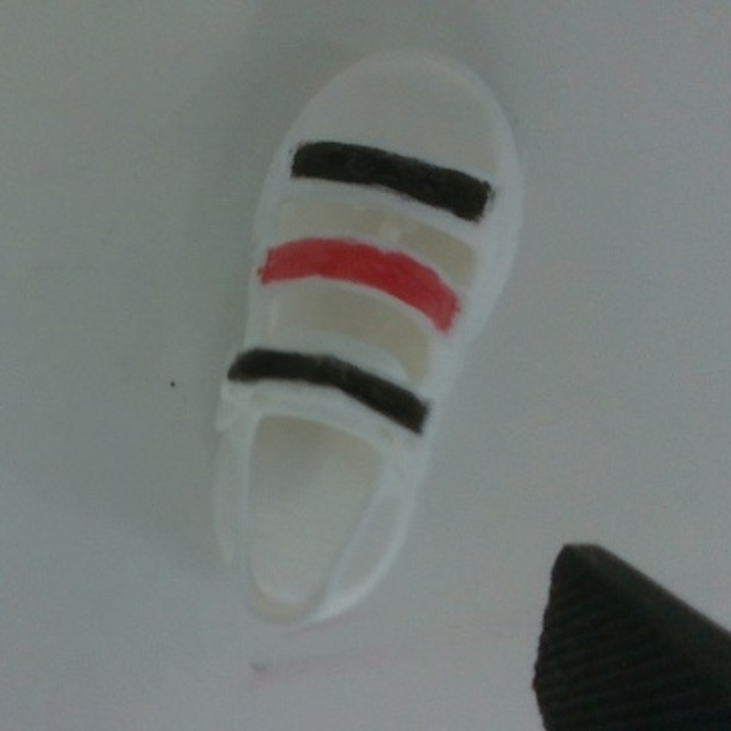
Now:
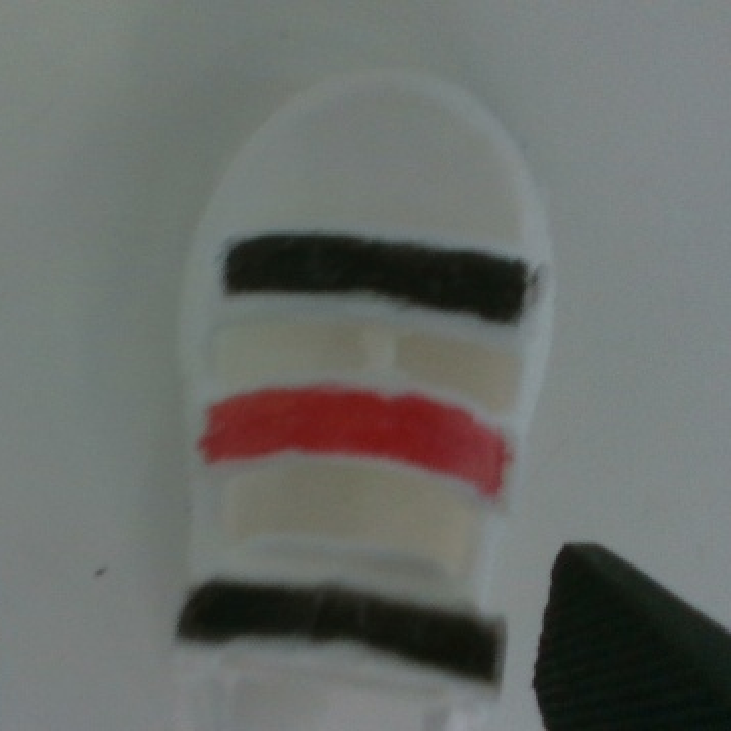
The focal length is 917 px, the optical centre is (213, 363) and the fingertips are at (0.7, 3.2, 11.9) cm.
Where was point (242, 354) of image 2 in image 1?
[296, 218]
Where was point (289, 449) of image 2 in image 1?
[316, 275]
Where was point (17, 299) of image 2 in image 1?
[146, 179]
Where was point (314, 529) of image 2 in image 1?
[323, 325]
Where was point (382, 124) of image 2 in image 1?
[415, 85]
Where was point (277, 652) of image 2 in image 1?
[287, 392]
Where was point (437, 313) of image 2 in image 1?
[426, 207]
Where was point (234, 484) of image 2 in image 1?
[277, 298]
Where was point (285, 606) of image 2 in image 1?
[297, 364]
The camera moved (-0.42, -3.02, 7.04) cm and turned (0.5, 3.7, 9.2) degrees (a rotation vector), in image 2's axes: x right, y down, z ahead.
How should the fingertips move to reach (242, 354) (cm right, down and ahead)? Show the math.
In image 1: (296, 218)
Lens distortion: small
Without the rotation = (296, 218) rotated by (-0.5, -3.7, -9.2) degrees = (213, 220)
Parallax in y = 220 − 354 = -134 px
Pixels from centre = 220 − 363 = -143 px
Depth = (focal length × move down − pixels from centre × move ahead) ÷ parallax = (917 × (-3.02) − (-143) × 7.04) ÷ (-134) = (-2769.34 − (-1006.72)) ÷ (-134) = -1762.62 ÷ (-134) = 13.2 cm
Right of the camera = (x − centre x) × depth ÷ focal length = (242 − 213) × 13.2 ÷ 917 = 0.4 cm
Down from the camera = (y − centre y) × depth ÷ focal length = (354 − 363) × 13.2 ÷ 917 = -0.1 cm
Offset = (right, down, depth) − fingertips = (0.4, -0.1, 13.2) − (0.7, 3.2, 11.9) = (-0.3, -3.3, 1.3) cm
Between the fingers? no
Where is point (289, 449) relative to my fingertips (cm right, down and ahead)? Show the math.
In image 1: (316, 275)
Lens distortion: small
Without the rotation = (316, 275) rotated by (-0.5, -3.7, -9.2) degrees = (242, 273)
Parallax in y = 273 − 449 = -176 px
Pixels from centre = 273 − 363 = -90 px
Depth = (focal length × move down − pixels from centre × move ahead) ÷ parallax = (917 × (-3.02) − (-90) × 7.04) ÷ (-176) = (-2769.34 − (-633.6)) ÷ (-176) = -2135.74 ÷ (-176) = 12.1 cm
Right of the camera = (x − centre x) × depth ÷ focal length = (289 − 213) × 12.1 ÷ 917 = 1.0 cm
Down from the camera = (y − centre y) × depth ÷ focal length = (449 − 363) × 12.1 ÷ 917 = 1.1 cm
Offset = (right, down, depth) − fingertips = (1.0, 1.1, 12.1) − (0.7, 3.2, 11.9) = (0.3, -2.1, 0.2) cm
Between the fingers? maybe
